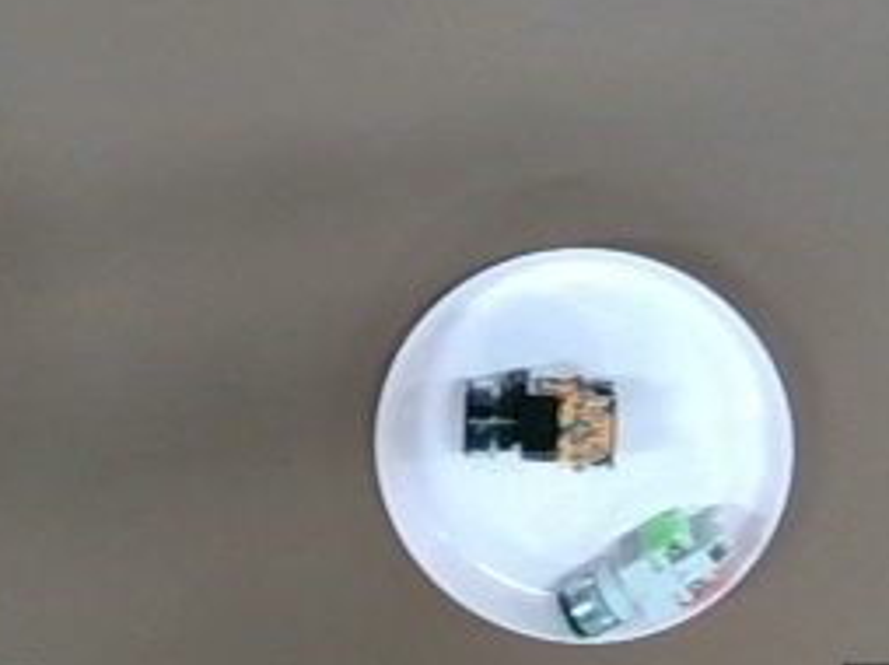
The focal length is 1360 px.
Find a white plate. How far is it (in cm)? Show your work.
Position in the image: (502, 526)
Edge pixels: (376, 446), (792, 446)
Size in the image = 792 - 376 = 416 px
Real size ≈ 18.6 cm
Distance = focal length * real size / size in the image = 1360 * 18.6 / 416 = 60.8 cm
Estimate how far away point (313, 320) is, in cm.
61.8
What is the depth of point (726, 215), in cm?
59.8
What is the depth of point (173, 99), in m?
0.604
